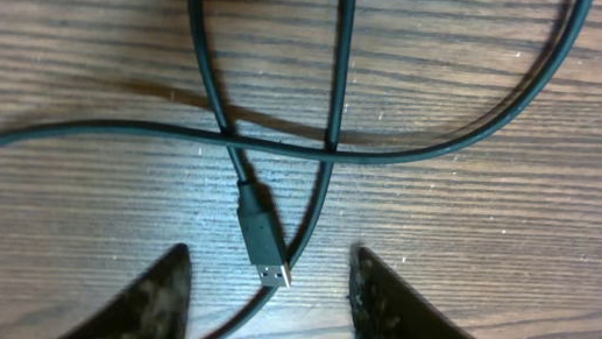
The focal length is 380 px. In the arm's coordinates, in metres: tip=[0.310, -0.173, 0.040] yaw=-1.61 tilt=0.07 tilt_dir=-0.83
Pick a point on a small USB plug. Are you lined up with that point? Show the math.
Small USB plug: pixel (257, 221)
Where the gripper would land: (264, 170)
Error right in the image ~ -0.003 m
Error up in the image ~ -0.017 m
Image right, in the arm's axes = (cos(yaw), sin(yaw)) = (cos(-1.61), sin(-1.61)) = (-0.039, -0.999)
Image up, in the arm's axes = (-sin(yaw), cos(yaw)) = (0.999, -0.039)
Move = error right * image right + error up * image up = -0.003 * (-0.039, -0.999) + (-0.017) * (0.999, -0.039) = (-0.017, 0.004) m
Target = tip + move = (0.310, -0.173) + (-0.017, 0.004) = (0.293, -0.169) m
Distance to move = sqrt((-0.017)**2 + 0.004**2) = 0.017 m
Lined up (within 0.02 m)? 0.017 < 0.02, so yes
